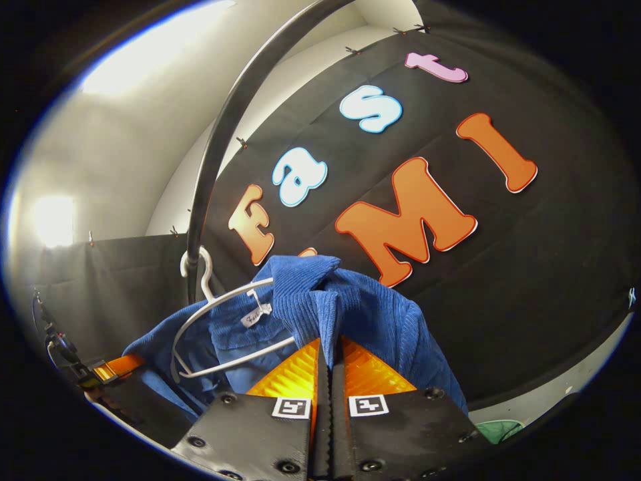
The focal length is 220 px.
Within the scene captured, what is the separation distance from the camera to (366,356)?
0.107 m

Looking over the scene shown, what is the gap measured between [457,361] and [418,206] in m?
0.662

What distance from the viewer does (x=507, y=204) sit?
44.9cm

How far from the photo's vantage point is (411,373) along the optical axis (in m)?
0.135

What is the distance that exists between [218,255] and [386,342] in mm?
1018

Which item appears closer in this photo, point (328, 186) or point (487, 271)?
point (487, 271)

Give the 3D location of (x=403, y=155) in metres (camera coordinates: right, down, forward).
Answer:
(0.271, -0.317, 0.619)

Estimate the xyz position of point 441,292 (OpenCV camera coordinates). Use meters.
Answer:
(0.375, 0.183, 0.570)

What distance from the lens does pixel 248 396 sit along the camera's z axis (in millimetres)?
63

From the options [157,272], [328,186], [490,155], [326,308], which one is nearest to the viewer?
[326,308]

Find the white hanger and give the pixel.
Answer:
[233,363]

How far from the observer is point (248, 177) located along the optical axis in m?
0.997

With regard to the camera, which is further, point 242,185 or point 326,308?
point 242,185

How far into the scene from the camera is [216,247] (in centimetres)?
101.7

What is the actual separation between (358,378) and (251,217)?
972mm

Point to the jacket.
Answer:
(357, 313)

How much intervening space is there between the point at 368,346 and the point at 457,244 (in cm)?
54.0

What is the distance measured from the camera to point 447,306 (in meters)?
0.563

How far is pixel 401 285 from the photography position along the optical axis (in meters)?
0.629
